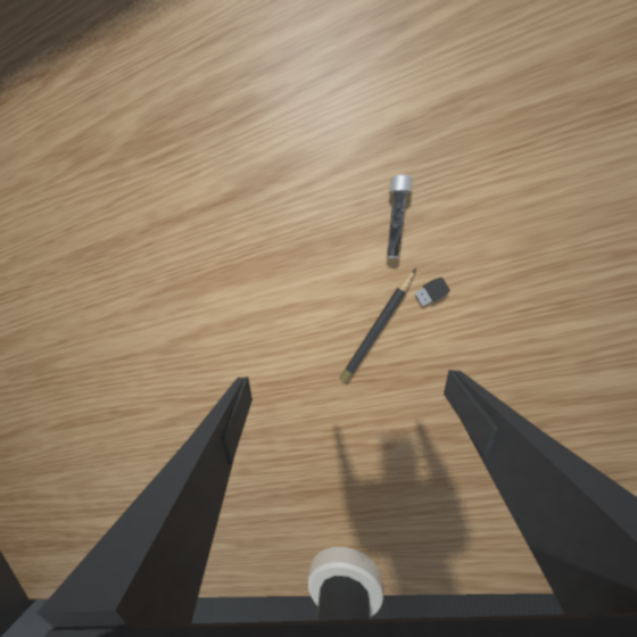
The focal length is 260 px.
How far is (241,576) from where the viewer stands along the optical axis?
356 mm

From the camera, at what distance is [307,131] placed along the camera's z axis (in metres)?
0.226

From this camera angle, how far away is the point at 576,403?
0.788 ft

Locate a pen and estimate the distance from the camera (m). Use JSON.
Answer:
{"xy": [377, 328], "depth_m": 0.244}

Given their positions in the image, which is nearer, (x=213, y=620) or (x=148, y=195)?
(x=148, y=195)

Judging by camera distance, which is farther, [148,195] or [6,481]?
[6,481]

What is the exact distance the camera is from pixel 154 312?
28.8 centimetres

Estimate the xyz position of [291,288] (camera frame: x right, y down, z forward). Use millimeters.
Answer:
(-27, -30, 258)

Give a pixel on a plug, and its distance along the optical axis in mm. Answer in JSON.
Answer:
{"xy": [432, 290], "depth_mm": 229}

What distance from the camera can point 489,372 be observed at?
246 mm

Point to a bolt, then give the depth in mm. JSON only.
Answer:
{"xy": [397, 209], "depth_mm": 215}

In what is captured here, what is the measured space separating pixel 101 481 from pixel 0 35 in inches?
20.21

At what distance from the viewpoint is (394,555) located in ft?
1.013

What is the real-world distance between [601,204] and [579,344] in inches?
4.60

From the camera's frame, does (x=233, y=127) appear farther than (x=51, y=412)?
No

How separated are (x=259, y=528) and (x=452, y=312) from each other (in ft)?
1.162

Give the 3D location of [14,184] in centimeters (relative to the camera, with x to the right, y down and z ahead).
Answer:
(-33.3, -14.6, 28.1)

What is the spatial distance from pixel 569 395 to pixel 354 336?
0.206m

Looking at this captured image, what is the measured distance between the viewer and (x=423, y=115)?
8.29 inches

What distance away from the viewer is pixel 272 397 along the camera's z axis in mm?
288
